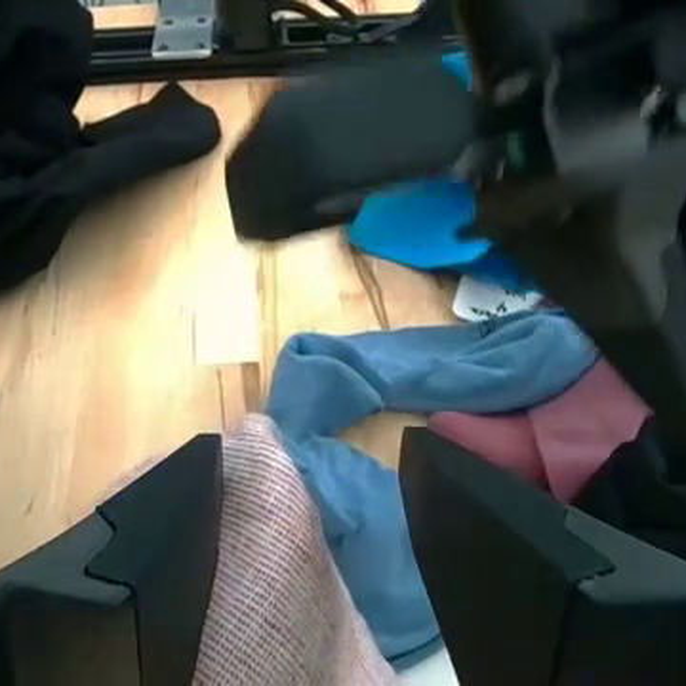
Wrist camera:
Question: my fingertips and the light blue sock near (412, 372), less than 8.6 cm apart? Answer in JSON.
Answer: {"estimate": false}

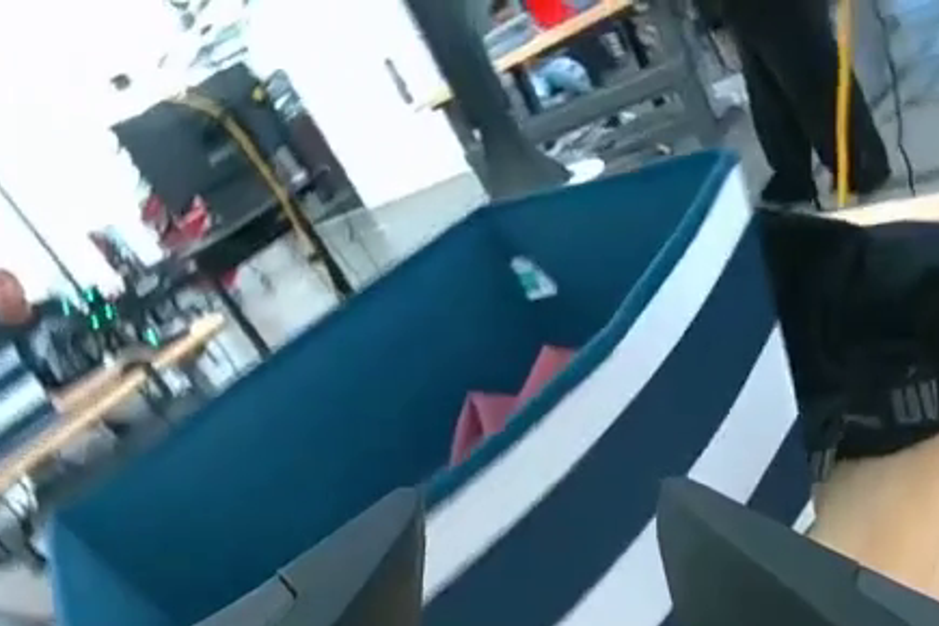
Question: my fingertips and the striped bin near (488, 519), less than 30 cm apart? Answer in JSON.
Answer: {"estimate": true}

